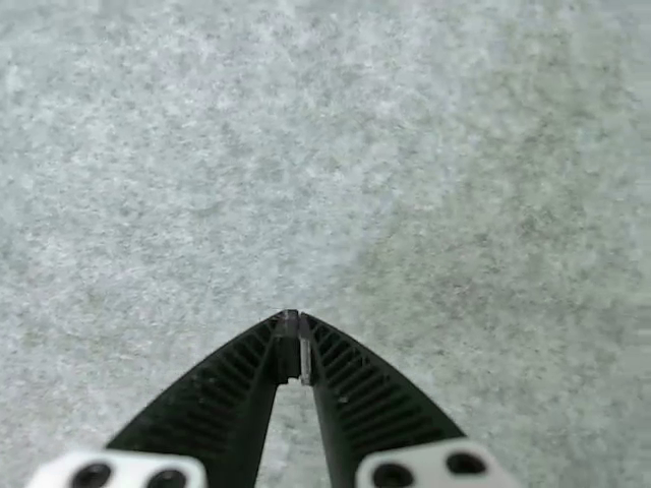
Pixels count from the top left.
> From where this photo was taken, how far away is pixel (x=231, y=24) (metres)? Digits only.
0.157
> Range to pixel (x=567, y=219) (metres)? Digits only.
0.162
> I want to know how far pixel (x=162, y=458) is from the camera. Report lengths in metres. Digits only.
0.075
